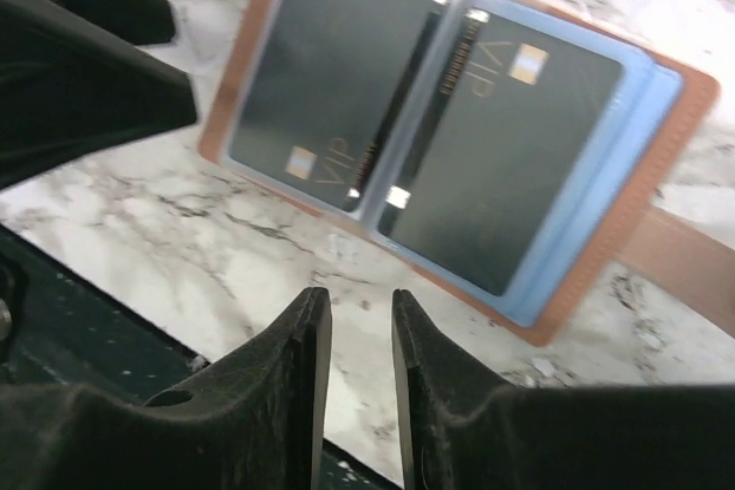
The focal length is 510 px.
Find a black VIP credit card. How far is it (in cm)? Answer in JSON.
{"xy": [526, 87], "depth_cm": 16.9}
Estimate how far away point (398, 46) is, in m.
0.18
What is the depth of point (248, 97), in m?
0.19
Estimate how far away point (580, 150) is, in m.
0.17
